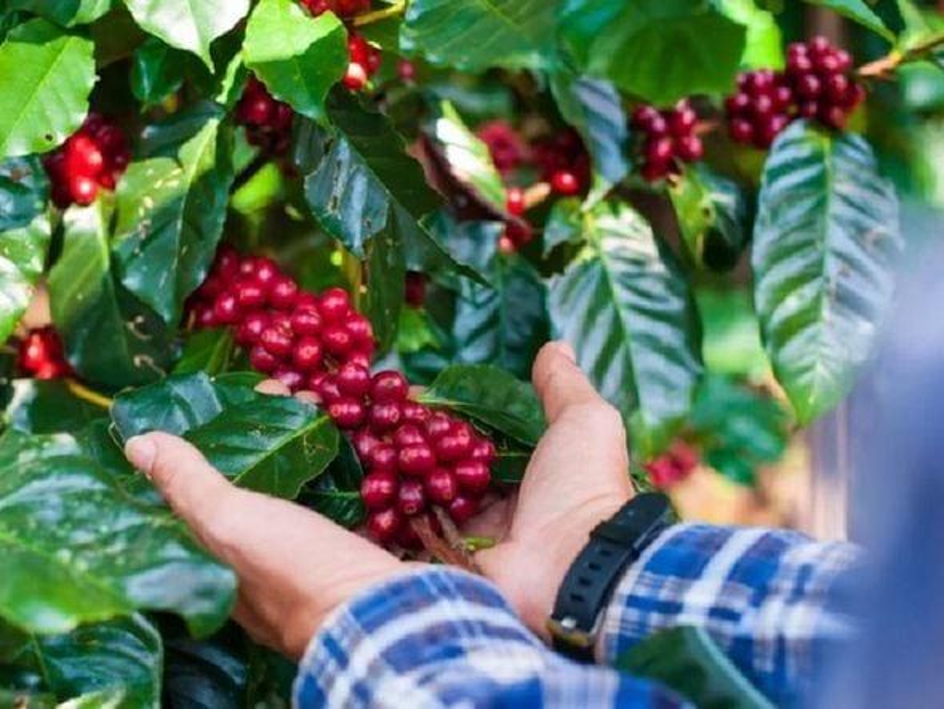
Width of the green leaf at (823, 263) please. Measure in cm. 6.4 centimetres
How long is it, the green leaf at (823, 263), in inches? 5.3 inches
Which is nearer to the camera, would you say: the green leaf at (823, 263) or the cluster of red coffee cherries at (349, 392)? the cluster of red coffee cherries
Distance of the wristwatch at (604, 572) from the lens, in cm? 88.0 centimetres
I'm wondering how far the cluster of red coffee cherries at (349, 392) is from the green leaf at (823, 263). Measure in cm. 29.2 centimetres
